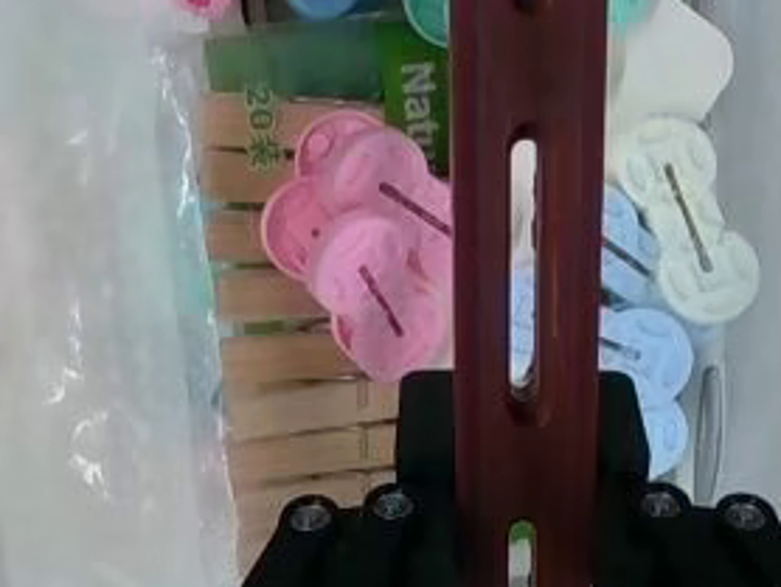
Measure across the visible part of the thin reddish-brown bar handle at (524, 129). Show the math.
True size ≈ 2.0 cm
Edge pixels: (453, 129), (602, 129)
Size in pixels = 602 − 453 = 149 px
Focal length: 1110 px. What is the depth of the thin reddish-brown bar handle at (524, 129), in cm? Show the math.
Depth = focal length × true size ÷ size in pixels = 1110 × 2.0 ÷ 149 = 14.9 cm
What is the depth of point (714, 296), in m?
0.280
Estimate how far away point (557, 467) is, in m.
0.156
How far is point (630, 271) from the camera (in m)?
0.286
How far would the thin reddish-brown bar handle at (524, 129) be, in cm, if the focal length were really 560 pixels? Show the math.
Depth = focal length × true size ÷ size in pixels = 560 × 2.0 ÷ 149 = 7.5 cm
